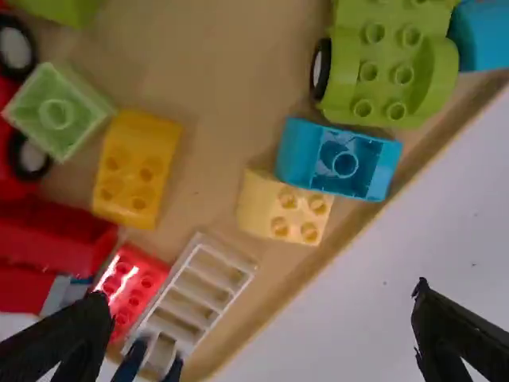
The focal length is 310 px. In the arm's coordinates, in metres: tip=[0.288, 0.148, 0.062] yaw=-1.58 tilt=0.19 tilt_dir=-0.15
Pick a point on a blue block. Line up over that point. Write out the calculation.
Blue block: at (337, 158)
Where the gripper would land: (258, 222)
Gap right in the image ≈ 0.040 m
Gap up in the image ≈ 0.033 m
Image right, in the arm's axes = (cos(yaw), sin(yaw)) = (cos(-1.58), sin(-1.58)) = (-0.009, -1.000)
Image up, in the arm's axes = (-sin(yaw), cos(yaw)) = (1.000, -0.009)
Move = gap right × image right + gap up × image up = 0.040 × (-0.009, -1.000) + 0.033 × (1.000, -0.009) = (0.033, -0.040) m
Goal = tip + move = (0.288, 0.148) + (0.033, -0.040) = (0.321, 0.108) m
Length of the move = √(0.033² + (-0.040)²) = 0.052 m
Lined up to begin with (within 0.02 m)? 0.052 ≥ 0.02, so no
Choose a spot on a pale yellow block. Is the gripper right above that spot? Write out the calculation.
Pale yellow block: at (288, 208)
Where the gripper would land: (258, 222)
Gap right in the image ≈ 0.016 m
Gap up in the image ≈ 0.007 m
Image right, in the arm's axes = (cos(yaw), sin(yaw)) = (cos(-1.58), sin(-1.58)) = (-0.009, -1.000)
Image up, in the arm's axes = (-sin(yaw), cos(yaw)) = (1.000, -0.009)
Move = gap right × image right + gap up × image up = 0.016 × (-0.009, -1.000) + 0.007 × (1.000, -0.009) = (0.007, -0.016) m
Goal = tip + move = (0.288, 0.148) + (0.007, -0.016) = (0.295, 0.132) m
Length of the move = √(0.007² + (-0.016)²) = 0.017 m
Lined up (within 0.02 m)? 0.017 < 0.02, so yes
